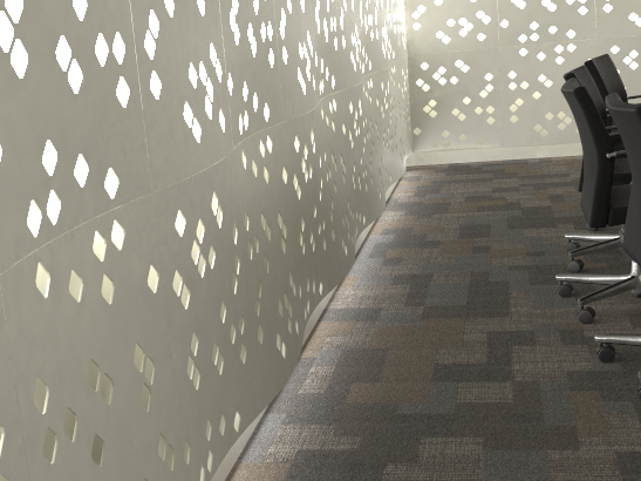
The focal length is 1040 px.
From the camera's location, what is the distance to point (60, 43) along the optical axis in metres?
1.61

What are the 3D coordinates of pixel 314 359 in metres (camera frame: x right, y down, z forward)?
(-0.02, 0.37, 3.25)

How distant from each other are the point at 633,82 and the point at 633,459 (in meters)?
4.83

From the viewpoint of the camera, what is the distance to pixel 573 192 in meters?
5.74

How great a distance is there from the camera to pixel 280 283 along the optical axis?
2805mm

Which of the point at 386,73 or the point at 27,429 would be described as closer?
the point at 27,429

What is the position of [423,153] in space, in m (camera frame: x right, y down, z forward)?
(0.70, -0.60, 7.25)

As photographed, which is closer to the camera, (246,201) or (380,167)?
(246,201)

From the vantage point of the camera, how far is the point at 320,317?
3.72 metres

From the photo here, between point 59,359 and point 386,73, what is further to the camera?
point 386,73

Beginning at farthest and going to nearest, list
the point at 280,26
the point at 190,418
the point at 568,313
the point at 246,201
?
1. the point at 568,313
2. the point at 280,26
3. the point at 246,201
4. the point at 190,418

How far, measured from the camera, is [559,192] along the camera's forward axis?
19.0 ft

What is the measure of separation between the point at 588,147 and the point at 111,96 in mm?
2095

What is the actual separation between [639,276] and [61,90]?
254cm

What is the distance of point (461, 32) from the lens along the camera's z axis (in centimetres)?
704

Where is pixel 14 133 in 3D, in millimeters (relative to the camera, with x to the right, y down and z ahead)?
(-395, -139, 1322)

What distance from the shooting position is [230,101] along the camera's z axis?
7.84 ft

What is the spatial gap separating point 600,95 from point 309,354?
179cm

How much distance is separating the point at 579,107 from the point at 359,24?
5.24 ft

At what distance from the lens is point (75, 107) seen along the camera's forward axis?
60.2 inches

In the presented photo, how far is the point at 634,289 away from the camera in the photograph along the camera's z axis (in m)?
3.56

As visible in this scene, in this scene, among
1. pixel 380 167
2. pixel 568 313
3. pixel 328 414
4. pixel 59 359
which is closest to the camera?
pixel 59 359

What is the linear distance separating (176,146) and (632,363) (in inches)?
65.6
